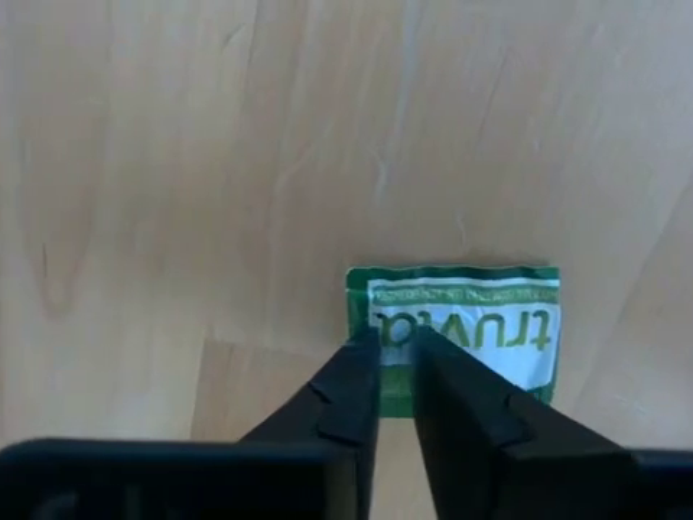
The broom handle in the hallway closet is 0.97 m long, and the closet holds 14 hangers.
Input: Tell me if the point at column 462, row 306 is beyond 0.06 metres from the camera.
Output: yep
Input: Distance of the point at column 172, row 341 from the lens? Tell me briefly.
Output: Roughly 0.114 metres.
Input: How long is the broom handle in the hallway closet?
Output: The broom handle is 0.97 m long.
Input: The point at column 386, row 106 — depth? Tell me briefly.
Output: Estimated at 0.096 metres.
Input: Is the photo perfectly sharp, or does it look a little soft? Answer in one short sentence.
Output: The photo looks a little soft and blurry.
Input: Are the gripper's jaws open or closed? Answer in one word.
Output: Open
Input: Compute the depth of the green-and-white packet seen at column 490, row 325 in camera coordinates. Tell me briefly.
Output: I'd say 0.109 metres.
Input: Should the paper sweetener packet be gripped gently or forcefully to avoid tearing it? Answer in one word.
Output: Gently
